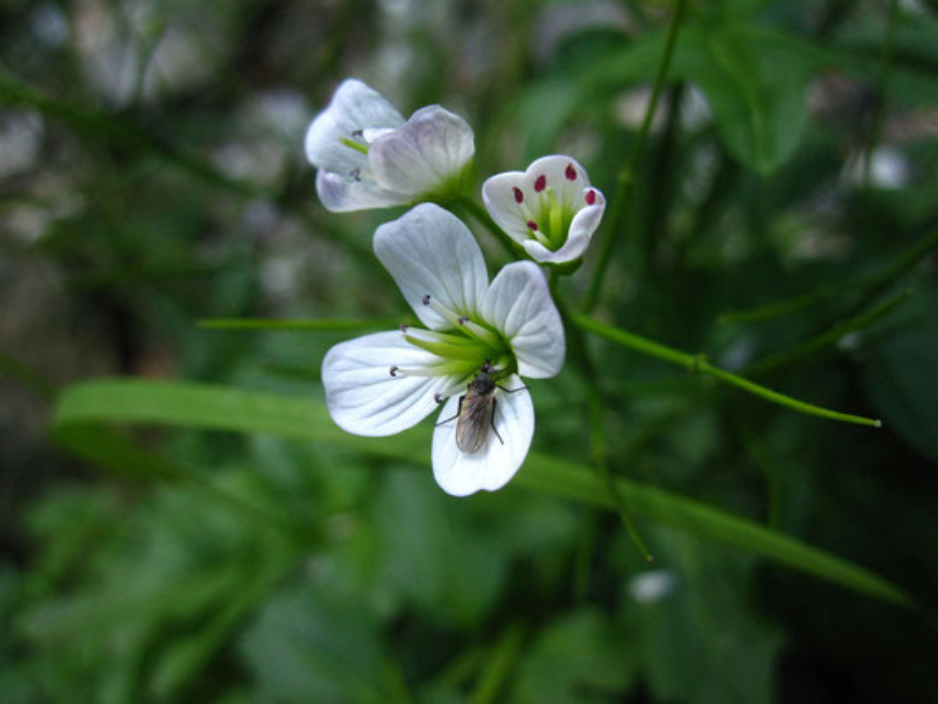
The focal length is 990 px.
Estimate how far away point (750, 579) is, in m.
0.079
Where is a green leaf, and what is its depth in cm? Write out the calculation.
Position in the image: (412, 444)
Opposite edges: (74, 388), (905, 599)
Size in the image = sqrt((905 - 74)^2 + (599 - 388)^2) = 857 px
Physical size: about 6.0 cm
Distance = focal length * physical size / size in the image = 990 * 6.0 / 857 = 6.9 cm
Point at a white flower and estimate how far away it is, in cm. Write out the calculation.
Position in the image: (449, 349)
Opposite edges: (446, 212), (453, 493)
Size in the image = sqrt((453 - 446)^2 + (493 - 212)^2) = 281 px
Physical size: about 1.6 cm
Distance = focal length * physical size / size in the image = 990 * 1.6 / 281 = 5.6 cm
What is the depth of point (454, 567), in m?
0.084
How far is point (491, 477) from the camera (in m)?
0.051
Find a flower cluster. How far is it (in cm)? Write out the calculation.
Position in the image: (447, 284)
Opposite edges: (419, 111), (486, 488)
Size in the image = sqrt((486 - 419)^2 + (488 - 111)^2) = 383 px
Physical size: about 2.1 cm
Distance = focal length * physical size / size in the image = 990 * 2.1 / 383 = 5.4 cm
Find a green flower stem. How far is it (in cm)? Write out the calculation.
Position in the image: (711, 370)
Opposite edges: (571, 317), (877, 426)
Size in the image = sqrt((877 - 571)^2 + (426 - 317)^2) = 325 px
Physical size: about 1.8 cm
Distance = focal length * physical size / size in the image = 990 * 1.8 / 325 = 5.5 cm
